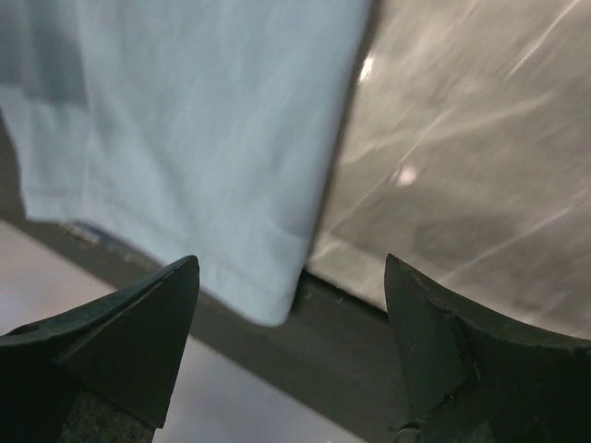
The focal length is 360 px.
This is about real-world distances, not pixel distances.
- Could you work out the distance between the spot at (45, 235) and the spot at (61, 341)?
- It comes to 30.9 centimetres.
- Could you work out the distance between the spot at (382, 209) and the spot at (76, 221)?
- It comes to 23.1 centimetres.
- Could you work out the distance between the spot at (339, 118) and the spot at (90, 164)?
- It comes to 17.4 centimetres.
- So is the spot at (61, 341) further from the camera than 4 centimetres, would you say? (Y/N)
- Y.
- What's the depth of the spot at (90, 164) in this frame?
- Around 23.2 centimetres.
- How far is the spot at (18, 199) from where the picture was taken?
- The depth is 30.4 centimetres.
